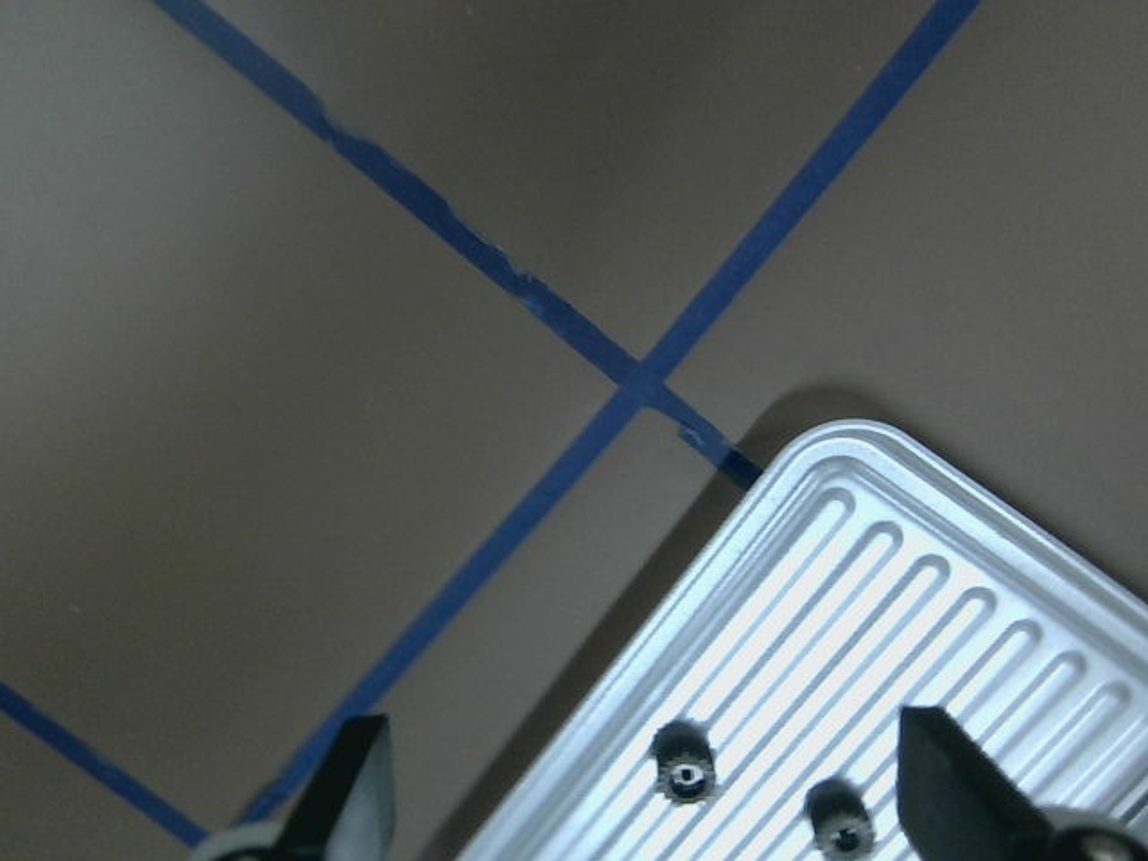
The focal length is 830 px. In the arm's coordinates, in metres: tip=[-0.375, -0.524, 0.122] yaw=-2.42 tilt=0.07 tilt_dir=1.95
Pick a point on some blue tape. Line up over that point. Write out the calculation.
Blue tape: at (13, 704)
Where the gripper would land: (623, 538)
Offset right in the picture ≈ -0.233 m
Offset up in the picture ≈ -0.064 m
Picture right, in the arm's axes = (cos(yaw), sin(yaw)) = (cos(-2.42), sin(-2.42)) = (-0.751, -0.661)
Picture up, in the arm's axes = (-sin(yaw), cos(yaw)) = (0.661, -0.751)
Move = offset right × picture right + offset up × picture up = -0.233 × (-0.751, -0.661) + (-0.064) × (0.661, -0.751) = (0.133, 0.202) m
New position = tip + move = (-0.375, -0.524) + (0.133, 0.202) = (-0.242, -0.322) m
Distance to move = √(0.133² + 0.202²) = 0.242 m
Lined up already (within 0.02 m)? 0.242 ≥ 0.02, so no
